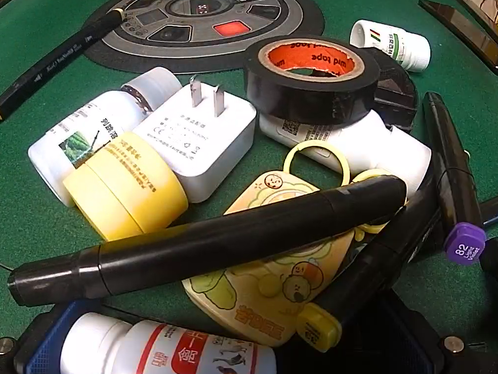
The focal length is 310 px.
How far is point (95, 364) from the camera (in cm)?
7.7
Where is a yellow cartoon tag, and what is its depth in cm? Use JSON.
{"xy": [283, 282], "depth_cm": 9.9}
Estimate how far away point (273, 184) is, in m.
0.121
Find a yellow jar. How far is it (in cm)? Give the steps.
Location: (130, 193)
Opposite edges: (89, 223), (165, 162)
Size in the image = √((165 - 89)² + (223 - 162)²) = 97 px
True size ≈ 3.5 cm
Depth = focal length × true size / size in the image = 310 × 3.5 / 97 = 11.2 cm
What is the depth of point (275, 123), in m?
0.138
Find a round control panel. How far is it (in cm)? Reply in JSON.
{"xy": [204, 15], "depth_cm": 23.9}
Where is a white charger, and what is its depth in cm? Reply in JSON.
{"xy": [199, 138], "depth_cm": 12.1}
